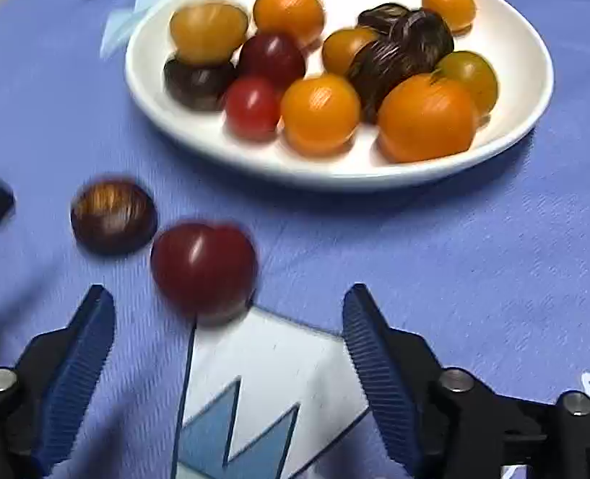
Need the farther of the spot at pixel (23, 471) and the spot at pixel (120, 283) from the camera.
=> The spot at pixel (120, 283)
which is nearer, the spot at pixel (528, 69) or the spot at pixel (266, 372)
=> The spot at pixel (266, 372)
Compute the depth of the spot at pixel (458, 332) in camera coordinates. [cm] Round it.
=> About 17 cm
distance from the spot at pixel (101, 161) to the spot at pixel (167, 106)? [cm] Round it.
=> About 5 cm
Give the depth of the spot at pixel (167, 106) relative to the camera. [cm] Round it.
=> About 22 cm
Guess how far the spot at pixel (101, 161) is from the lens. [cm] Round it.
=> About 23 cm
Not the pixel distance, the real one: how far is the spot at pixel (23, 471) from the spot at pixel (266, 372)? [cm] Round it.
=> About 11 cm
